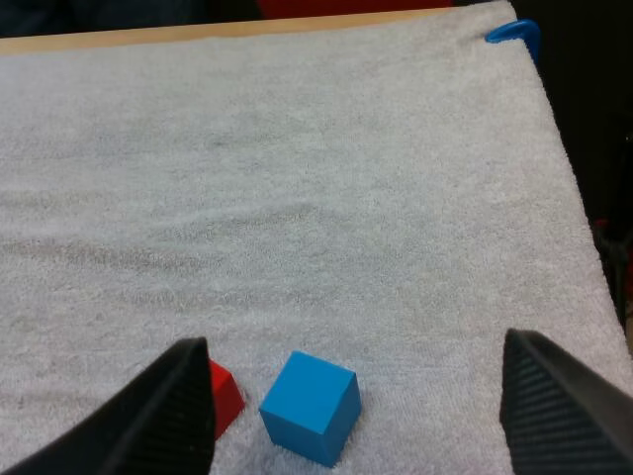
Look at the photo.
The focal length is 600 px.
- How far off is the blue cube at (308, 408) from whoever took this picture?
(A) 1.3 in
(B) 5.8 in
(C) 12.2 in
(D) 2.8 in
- C
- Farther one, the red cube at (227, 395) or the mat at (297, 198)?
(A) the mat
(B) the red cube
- A
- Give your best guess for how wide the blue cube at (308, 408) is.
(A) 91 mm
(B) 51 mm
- B
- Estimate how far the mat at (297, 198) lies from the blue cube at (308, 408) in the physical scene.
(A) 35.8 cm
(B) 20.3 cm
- B
